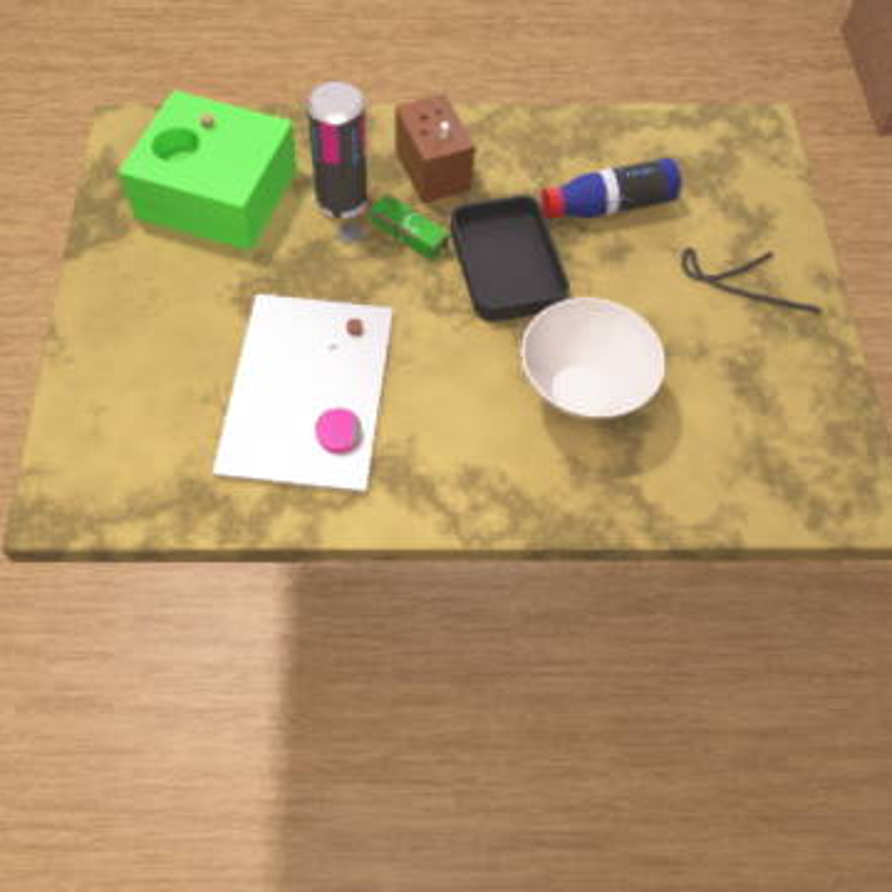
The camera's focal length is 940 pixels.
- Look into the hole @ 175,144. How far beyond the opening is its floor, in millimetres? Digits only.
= 25
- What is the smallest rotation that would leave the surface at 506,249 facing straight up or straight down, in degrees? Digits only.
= 0
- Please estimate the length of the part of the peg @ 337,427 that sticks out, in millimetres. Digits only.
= 9
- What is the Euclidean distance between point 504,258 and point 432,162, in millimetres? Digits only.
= 119
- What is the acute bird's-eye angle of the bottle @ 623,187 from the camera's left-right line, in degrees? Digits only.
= 16
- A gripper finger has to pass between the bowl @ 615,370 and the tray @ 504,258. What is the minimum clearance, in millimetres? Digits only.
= 42
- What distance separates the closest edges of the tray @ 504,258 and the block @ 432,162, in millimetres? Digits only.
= 33
